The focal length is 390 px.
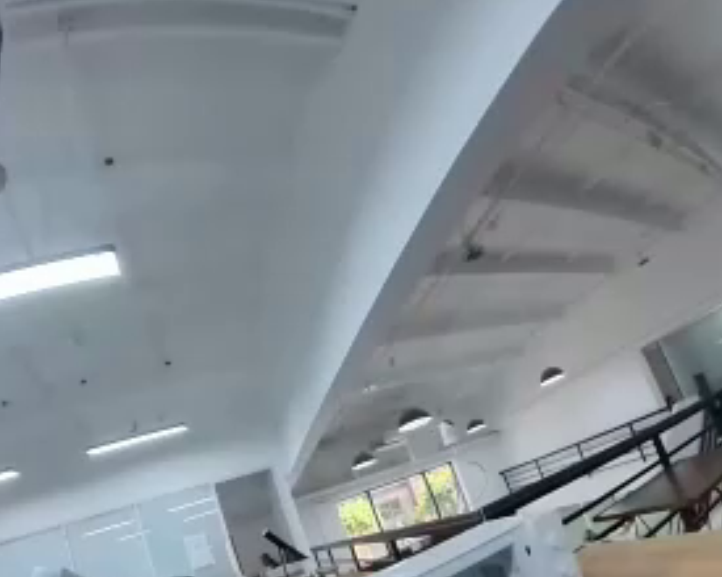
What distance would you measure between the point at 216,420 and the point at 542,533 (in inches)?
229.25

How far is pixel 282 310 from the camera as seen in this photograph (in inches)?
159.13

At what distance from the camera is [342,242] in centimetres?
239.8

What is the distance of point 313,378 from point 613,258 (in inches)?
210.12

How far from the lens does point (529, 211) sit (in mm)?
4369

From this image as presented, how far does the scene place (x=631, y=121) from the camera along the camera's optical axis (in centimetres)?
316.9

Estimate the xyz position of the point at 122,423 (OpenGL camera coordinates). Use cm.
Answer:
(-344.7, -167.1, -516.8)

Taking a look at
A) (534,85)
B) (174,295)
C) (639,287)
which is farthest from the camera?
(639,287)

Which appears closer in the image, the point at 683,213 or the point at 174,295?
the point at 174,295

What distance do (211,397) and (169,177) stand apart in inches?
154.75

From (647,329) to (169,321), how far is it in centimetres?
681.6

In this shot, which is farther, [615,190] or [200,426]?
[200,426]

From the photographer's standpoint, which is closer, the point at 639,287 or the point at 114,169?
the point at 114,169

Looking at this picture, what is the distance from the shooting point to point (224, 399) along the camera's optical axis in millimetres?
5927

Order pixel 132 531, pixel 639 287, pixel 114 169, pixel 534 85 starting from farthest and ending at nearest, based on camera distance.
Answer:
pixel 639 287, pixel 132 531, pixel 114 169, pixel 534 85

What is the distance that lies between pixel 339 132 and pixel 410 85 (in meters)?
0.749

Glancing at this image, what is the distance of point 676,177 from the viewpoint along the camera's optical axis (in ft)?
13.858

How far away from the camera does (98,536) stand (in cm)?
421.9

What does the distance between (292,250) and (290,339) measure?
3.203 ft

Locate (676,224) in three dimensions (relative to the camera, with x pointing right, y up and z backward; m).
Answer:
(4.645, 1.311, -5.128)

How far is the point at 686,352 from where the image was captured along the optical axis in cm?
533.6

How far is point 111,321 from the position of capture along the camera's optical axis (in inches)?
149.92

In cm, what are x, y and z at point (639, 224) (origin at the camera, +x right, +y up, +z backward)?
(388.5, 117.2, -506.9)
